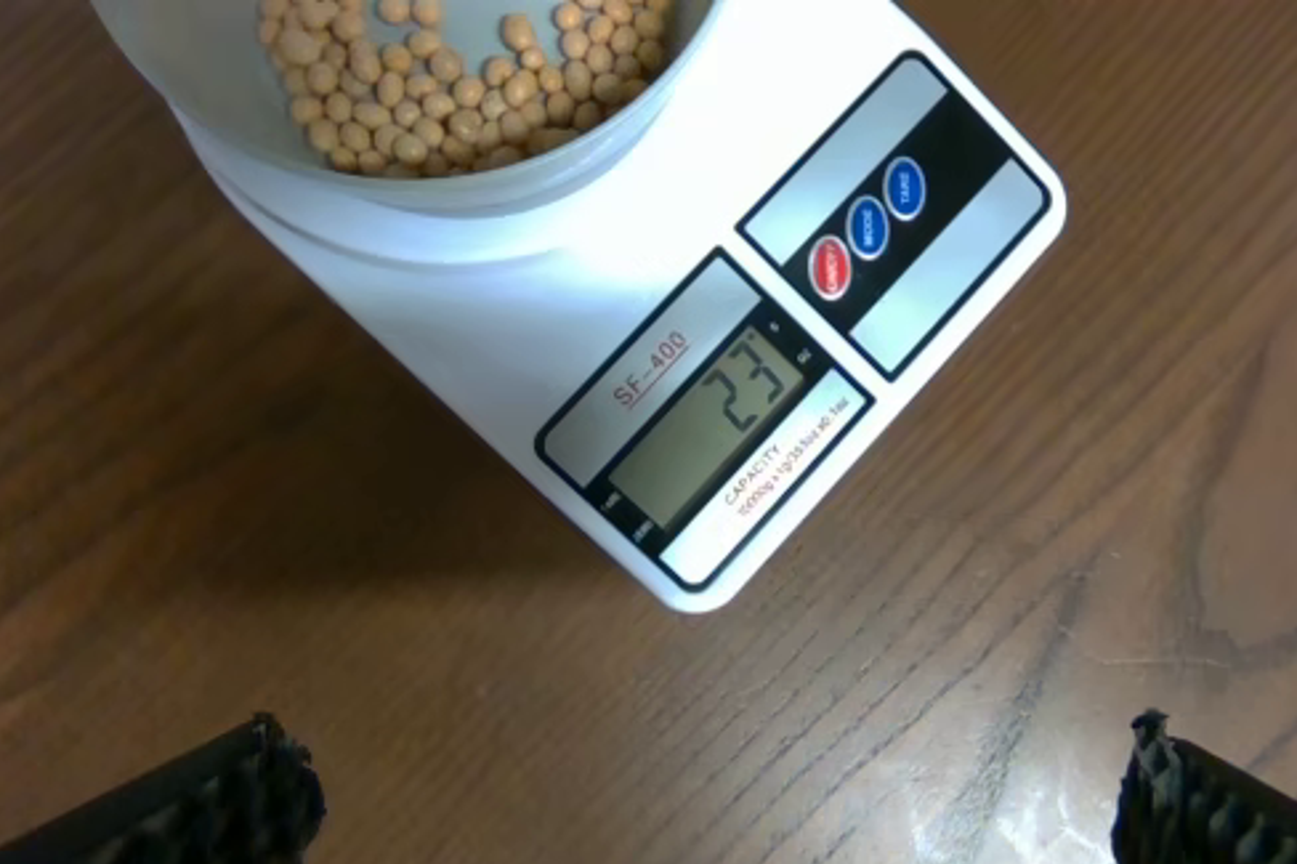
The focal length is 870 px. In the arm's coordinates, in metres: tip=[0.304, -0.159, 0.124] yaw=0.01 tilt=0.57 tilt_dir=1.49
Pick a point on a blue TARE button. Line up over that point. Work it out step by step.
Blue TARE button: at (904, 182)
Going straight down, the gripper lands at: (693, 667)
Error right in the picture ~ 0.052 m
Error up in the picture ~ 0.123 m
Picture right, in the arm's axes = (cos(yaw), sin(yaw)) = (cos(0.01), sin(0.01)) = (1.000, 0.010)
Picture up, in the arm's axes = (-sin(yaw), cos(yaw)) = (-0.010, 1.000)
Move = error right * picture right + error up * picture up = 0.052 * (1.000, 0.010) + 0.123 * (-0.010, 1.000) = (0.051, 0.124) m
New position = tip + move = (0.304, -0.159) + (0.051, 0.124) = (0.355, -0.035) m
Distance to move = sqrt(0.051**2 + 0.124**2) = 0.134 m
Lined up before moving (within 0.02 m)? 0.134 >= 0.02, so no
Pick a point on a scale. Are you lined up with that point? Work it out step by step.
Scale: at (679, 328)
Going straight down, the gripper lands at: (693, 667)
Error right in the picture ~ -0.005 m
Error up in the picture ~ 0.083 m
Picture right, in the arm's axes = (cos(yaw), sin(yaw)) = (cos(0.01), sin(0.01)) = (1.000, 0.010)
Picture up, in the arm's axes = (-sin(yaw), cos(yaw)) = (-0.010, 1.000)
Move = error right * picture right + error up * picture up = -0.005 * (1.000, 0.010) + 0.083 * (-0.010, 1.000) = (-0.006, 0.083) m
New position = tip + move = (0.304, -0.159) + (-0.006, 0.083) = (0.298, -0.076) m
Distance to move = sqrt((-0.006)**2 + 0.083**2) = 0.083 m
Lined up (within 0.02 m)? 0.083 >= 0.02, so no
